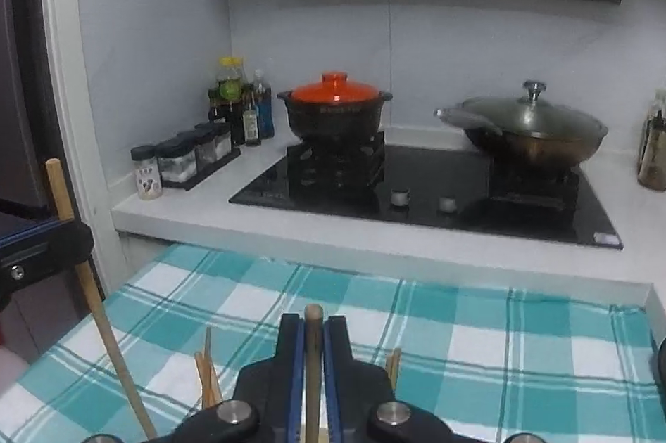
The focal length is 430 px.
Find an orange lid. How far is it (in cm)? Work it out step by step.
Location: (335, 88)
Edge pixels: (296, 88), (375, 88)
Size in the image = 375 − 296 = 79 px
True size ≈ 17.1 cm
Distance = focal length × true size ÷ size in the image = 430 × 17.1 ÷ 79 = 93.1 cm
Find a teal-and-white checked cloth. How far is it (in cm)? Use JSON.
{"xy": [499, 361], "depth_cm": 49.7}
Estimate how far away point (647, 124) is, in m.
0.835
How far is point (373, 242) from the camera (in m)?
0.686
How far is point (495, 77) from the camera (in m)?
1.008
